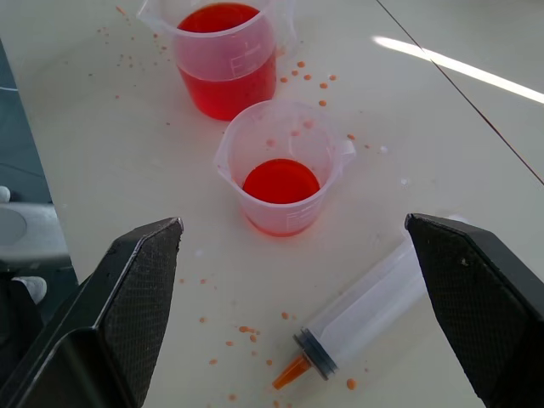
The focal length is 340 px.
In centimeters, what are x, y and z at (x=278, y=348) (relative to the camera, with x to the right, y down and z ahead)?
(0.8, 10.8, 24.6)

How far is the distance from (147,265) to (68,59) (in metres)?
0.39

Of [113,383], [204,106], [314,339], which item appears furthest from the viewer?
[204,106]

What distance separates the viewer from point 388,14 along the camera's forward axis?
36.7 cm

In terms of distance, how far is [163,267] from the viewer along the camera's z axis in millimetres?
86

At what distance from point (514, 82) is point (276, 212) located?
0.29 metres

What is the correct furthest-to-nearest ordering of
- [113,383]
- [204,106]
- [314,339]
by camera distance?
[204,106] → [314,339] → [113,383]

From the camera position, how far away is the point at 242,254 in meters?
0.27

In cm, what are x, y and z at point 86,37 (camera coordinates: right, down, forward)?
(-20.4, -18.6, 37.5)

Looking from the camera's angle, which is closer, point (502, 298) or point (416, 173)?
point (502, 298)

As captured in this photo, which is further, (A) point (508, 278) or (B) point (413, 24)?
(B) point (413, 24)

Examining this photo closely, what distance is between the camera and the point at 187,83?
0.29 meters

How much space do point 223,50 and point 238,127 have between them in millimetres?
56

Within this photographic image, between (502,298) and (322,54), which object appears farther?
(322,54)

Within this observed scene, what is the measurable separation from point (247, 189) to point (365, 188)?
0.10 m

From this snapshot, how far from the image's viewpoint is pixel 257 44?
0.25 m

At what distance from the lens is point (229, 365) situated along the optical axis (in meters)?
0.24

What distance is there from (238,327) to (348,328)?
8.2 centimetres

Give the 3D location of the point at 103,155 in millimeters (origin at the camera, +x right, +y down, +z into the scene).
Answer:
(-156, -44, 319)

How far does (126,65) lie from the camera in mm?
358

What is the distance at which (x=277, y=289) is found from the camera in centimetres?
26.1

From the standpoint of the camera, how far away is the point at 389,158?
0.991 feet

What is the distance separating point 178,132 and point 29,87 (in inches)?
7.06
